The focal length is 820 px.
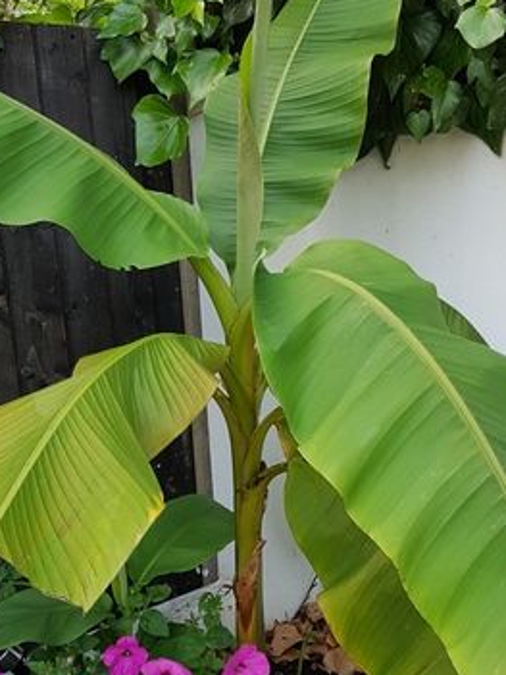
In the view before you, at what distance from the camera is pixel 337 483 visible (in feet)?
3.44

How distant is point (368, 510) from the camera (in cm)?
102

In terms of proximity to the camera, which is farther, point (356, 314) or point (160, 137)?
point (160, 137)

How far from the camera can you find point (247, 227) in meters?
1.50

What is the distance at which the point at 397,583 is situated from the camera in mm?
1354

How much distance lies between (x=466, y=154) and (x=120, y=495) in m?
1.18

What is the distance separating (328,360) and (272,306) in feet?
0.53

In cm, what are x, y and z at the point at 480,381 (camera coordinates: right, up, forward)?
(32, -6, 114)

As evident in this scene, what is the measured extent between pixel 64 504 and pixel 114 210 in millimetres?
551

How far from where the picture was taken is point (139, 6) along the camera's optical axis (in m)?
2.27

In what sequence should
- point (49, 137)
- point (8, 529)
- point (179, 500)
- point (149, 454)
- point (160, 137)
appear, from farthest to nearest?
point (160, 137) > point (179, 500) > point (49, 137) > point (149, 454) > point (8, 529)

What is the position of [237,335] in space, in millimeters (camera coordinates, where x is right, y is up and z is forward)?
(-27, 1, 1494)

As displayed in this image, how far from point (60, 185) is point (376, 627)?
91 cm

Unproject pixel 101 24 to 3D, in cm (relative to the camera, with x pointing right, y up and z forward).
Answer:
(-40, 83, 233)

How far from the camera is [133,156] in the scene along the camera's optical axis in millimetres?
2452

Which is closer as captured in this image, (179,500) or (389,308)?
(389,308)

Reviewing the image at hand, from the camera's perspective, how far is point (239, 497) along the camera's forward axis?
5.19 feet

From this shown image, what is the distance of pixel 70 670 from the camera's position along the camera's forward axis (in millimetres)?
1504

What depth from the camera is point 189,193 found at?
8.45 ft

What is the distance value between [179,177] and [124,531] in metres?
1.65

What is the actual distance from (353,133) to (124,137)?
3.19 feet

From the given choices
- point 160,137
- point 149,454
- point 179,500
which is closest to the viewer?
point 149,454

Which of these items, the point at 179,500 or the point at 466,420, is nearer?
the point at 466,420
